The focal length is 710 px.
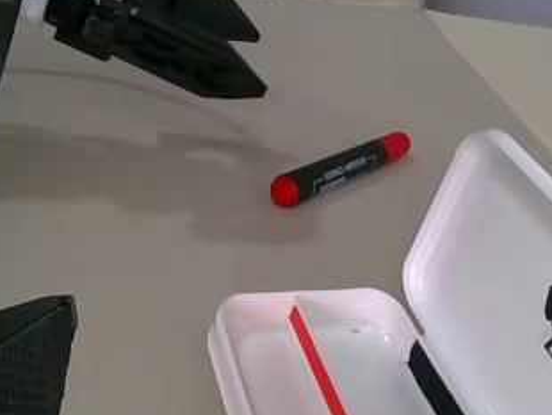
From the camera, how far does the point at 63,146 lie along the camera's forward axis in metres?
0.398

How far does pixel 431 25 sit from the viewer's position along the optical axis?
2.281 feet

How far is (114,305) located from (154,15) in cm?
13.2

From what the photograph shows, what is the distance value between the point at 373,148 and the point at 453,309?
165 millimetres

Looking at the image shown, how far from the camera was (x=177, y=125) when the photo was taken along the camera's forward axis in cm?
43.9

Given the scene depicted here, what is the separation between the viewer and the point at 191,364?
0.938 ft

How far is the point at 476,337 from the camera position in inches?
10.86

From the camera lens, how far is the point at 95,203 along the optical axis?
14.22 inches

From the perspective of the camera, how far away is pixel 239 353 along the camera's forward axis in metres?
0.283

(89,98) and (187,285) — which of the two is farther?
(89,98)

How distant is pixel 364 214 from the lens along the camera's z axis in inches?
15.68

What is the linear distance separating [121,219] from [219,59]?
0.094 meters

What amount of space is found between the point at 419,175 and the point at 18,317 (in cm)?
38.2

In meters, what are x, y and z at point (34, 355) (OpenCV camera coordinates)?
(-0.029, 0.018, 0.084)

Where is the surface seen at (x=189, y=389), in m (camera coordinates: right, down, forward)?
(-0.035, 0.073, 0.275)

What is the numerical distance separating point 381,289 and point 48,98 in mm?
238

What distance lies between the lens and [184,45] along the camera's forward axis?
32.4 cm

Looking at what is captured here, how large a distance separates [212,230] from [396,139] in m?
0.153

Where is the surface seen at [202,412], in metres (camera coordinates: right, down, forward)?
(-0.029, 0.080, 0.268)
